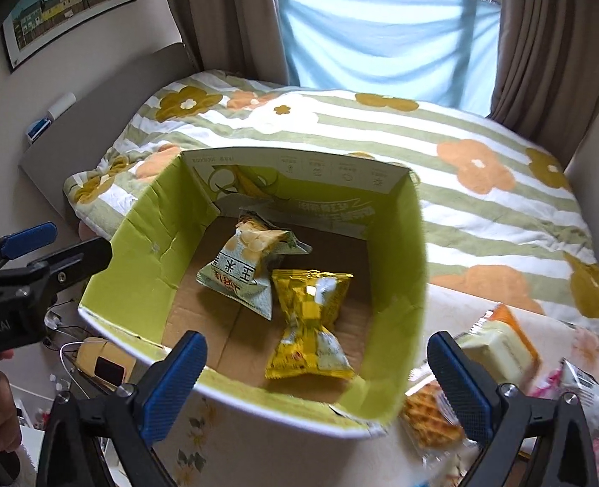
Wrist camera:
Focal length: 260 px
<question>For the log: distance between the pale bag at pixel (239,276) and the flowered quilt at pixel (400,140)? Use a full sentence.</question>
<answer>The vector from the pale bag at pixel (239,276) to the flowered quilt at pixel (400,140) has a length of 72.9 cm.</answer>
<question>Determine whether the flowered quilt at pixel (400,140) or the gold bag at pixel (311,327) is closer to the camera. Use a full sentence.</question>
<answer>Of the flowered quilt at pixel (400,140) and the gold bag at pixel (311,327), the lower depth value goes to the gold bag.</answer>
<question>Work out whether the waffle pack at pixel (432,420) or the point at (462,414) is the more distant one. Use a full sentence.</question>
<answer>Of the waffle pack at pixel (432,420) and the point at (462,414), the one farther from the camera is the waffle pack at pixel (432,420).</answer>
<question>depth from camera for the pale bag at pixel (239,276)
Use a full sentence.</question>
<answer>Along the camera's viewing axis, the pale bag at pixel (239,276) is 26.6 cm out.</answer>
